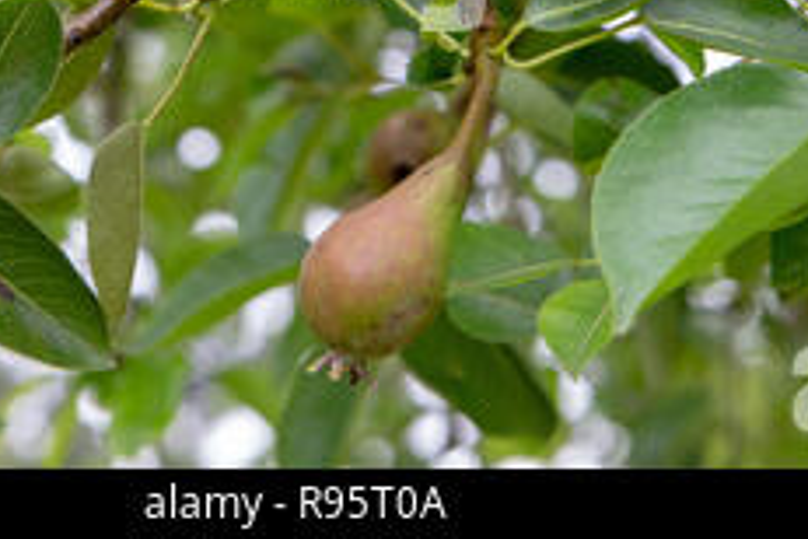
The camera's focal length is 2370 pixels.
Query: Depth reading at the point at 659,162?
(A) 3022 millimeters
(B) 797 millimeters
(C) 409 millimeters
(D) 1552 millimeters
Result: (C) 409 millimeters
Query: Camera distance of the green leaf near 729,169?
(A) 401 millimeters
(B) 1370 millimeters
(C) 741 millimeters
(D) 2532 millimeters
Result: (A) 401 millimeters
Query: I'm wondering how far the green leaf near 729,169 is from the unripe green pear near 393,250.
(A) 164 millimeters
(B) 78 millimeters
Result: (B) 78 millimeters
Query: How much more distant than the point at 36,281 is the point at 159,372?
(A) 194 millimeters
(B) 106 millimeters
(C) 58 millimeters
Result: (A) 194 millimeters
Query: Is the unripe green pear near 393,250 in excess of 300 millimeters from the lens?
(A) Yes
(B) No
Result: (A) Yes
